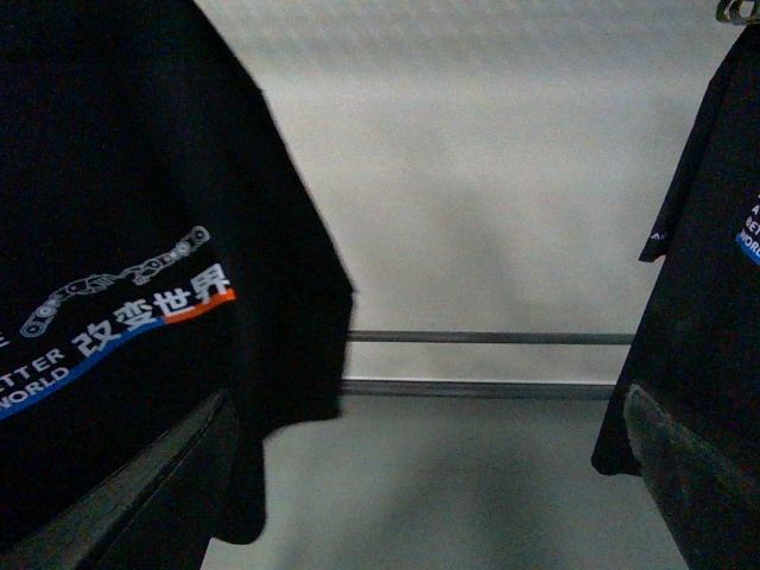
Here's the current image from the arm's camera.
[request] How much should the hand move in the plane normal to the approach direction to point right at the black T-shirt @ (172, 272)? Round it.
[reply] Left 0.18 m; down 0.11 m.
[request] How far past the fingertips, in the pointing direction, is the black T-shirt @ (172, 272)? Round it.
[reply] Around 0.26 m.
